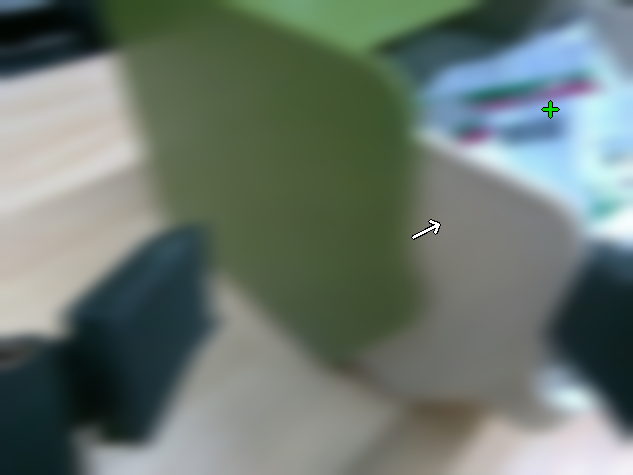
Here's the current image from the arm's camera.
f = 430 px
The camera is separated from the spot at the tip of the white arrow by 9 centimetres.
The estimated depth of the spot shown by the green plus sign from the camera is 15 centimetres.
